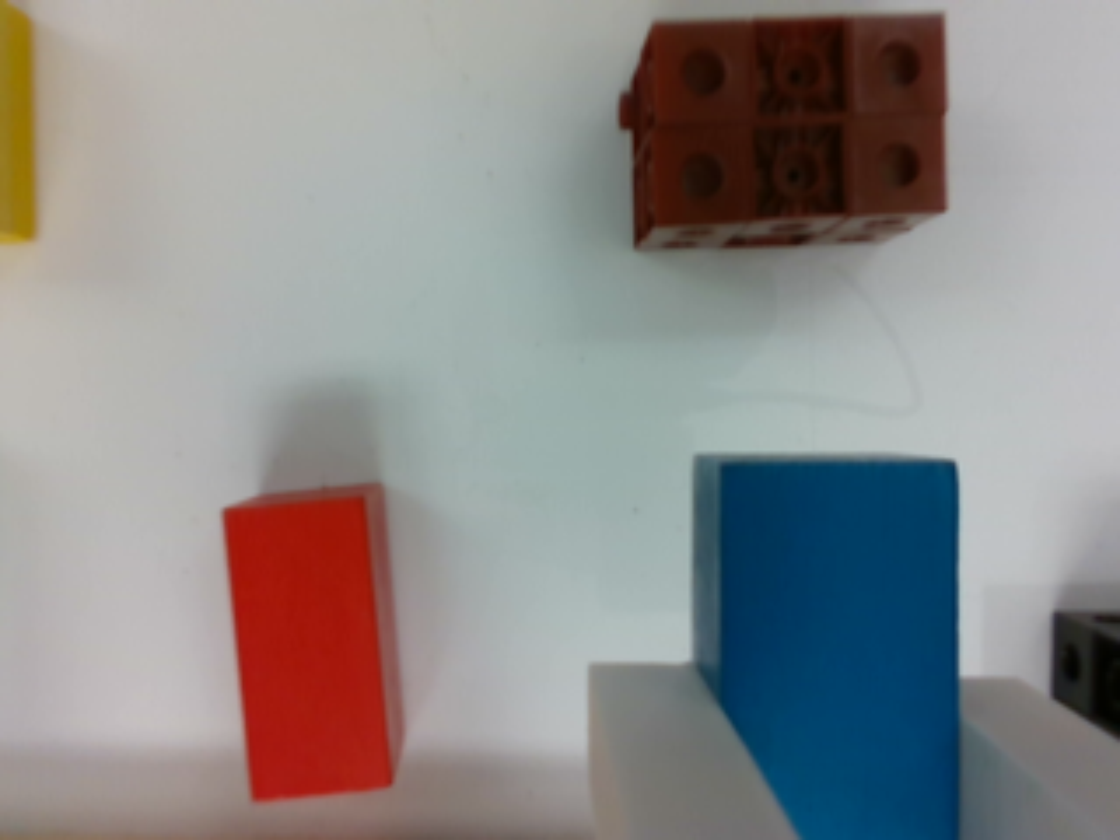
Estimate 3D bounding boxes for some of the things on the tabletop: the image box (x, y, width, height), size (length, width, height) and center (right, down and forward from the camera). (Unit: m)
red block: [620, 14, 325, 234]; [0.059, 0.040, 0.039]; [0.045, -0.057, 0.225] m

